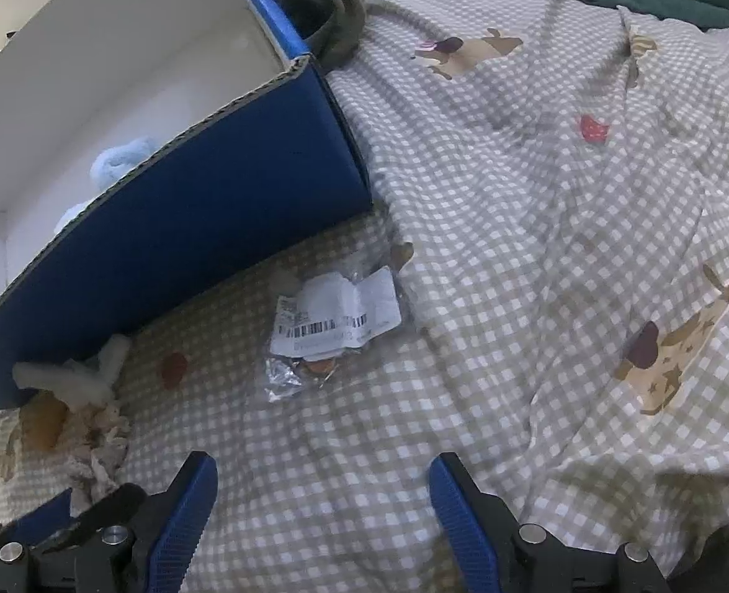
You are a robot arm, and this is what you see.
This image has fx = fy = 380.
3D dist pixel x=43, y=230 to pixel x=568, y=298 (inches): 14.7
3D dist pixel x=582, y=149 to pixel x=535, y=488 (inches): 5.6
3D dist pixel x=389, y=496 to pixel x=319, y=89 (inches): 4.8
camera-to-pixel x=582, y=149 distance (inches): 5.7
larger camera distance pixel x=535, y=488 or pixel x=568, y=298: pixel x=568, y=298
camera depth of pixel x=389, y=496 (inches): 4.3
